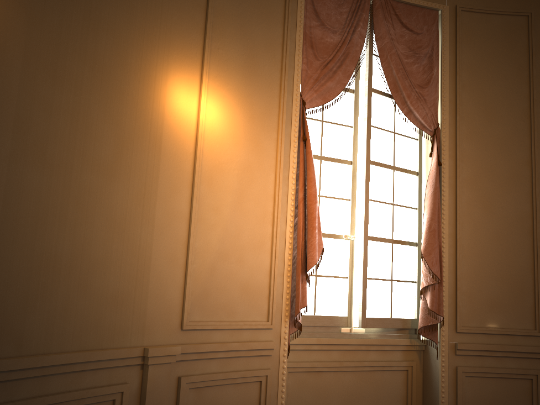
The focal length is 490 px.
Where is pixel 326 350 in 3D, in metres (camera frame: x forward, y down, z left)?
(3.71, 1.14, -0.43)

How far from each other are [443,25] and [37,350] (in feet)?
12.9

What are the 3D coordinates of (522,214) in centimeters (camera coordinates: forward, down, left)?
(399, 10, -210)

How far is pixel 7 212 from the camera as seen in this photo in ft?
6.87

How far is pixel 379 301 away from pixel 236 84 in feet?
6.52

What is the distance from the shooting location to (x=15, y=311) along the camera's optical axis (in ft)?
6.90

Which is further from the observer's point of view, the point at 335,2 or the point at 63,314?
the point at 335,2

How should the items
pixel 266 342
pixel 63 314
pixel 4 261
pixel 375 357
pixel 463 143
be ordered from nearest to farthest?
pixel 4 261 < pixel 63 314 < pixel 266 342 < pixel 375 357 < pixel 463 143

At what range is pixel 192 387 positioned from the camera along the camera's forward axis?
2.85 m

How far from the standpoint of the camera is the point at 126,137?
8.77ft

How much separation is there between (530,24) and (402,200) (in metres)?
1.95

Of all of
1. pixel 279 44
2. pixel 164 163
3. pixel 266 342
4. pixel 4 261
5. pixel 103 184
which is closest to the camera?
pixel 4 261

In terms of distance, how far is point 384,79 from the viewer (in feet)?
13.3

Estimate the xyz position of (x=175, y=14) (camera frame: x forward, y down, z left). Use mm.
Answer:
(3017, -1130, 565)

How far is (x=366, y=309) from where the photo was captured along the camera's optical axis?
3768mm

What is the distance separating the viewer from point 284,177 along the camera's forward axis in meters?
3.49

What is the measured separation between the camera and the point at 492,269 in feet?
12.8

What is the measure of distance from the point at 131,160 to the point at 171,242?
0.51 m

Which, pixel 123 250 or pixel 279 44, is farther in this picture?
pixel 279 44

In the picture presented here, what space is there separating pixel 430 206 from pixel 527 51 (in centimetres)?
171

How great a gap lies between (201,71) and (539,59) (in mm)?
3015

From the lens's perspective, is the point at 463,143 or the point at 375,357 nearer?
the point at 375,357

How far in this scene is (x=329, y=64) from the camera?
12.3 feet
